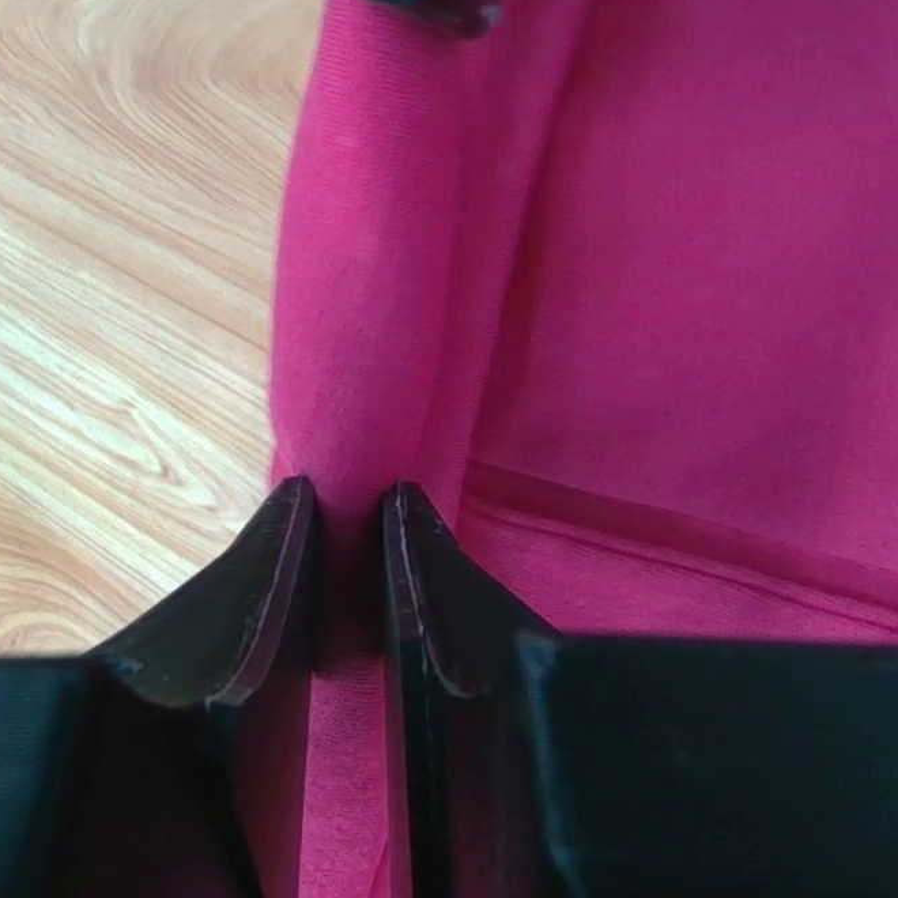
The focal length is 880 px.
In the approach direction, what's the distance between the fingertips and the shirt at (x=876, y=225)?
Roughly 1.8 cm ahead of the tips.
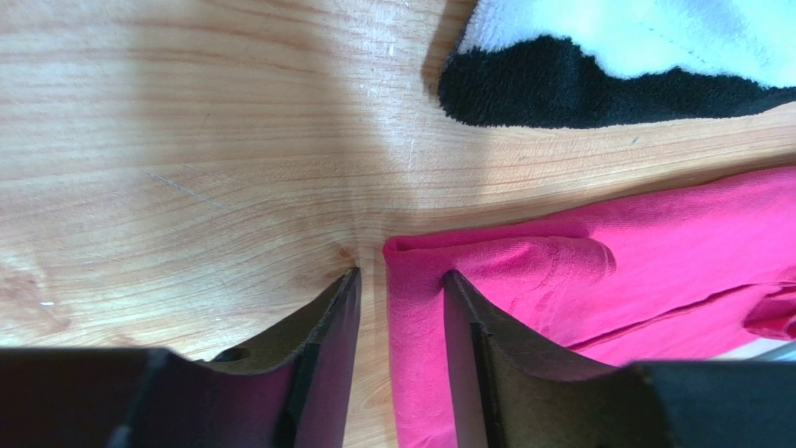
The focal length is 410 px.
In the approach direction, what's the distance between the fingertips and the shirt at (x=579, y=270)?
Roughly 2.0 cm ahead of the tips.
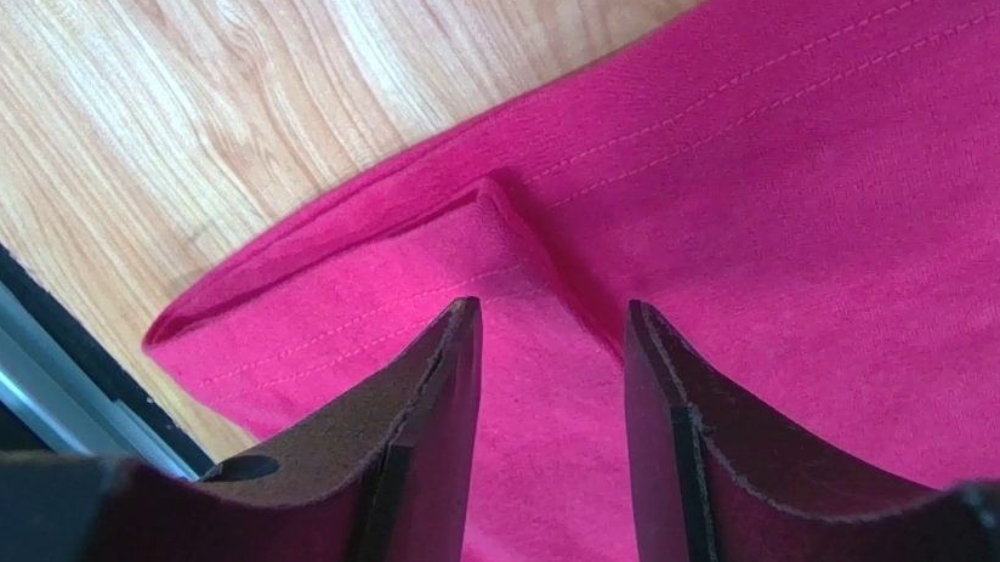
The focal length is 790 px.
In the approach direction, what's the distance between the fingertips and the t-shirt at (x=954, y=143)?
Roughly 1.6 cm ahead of the tips.
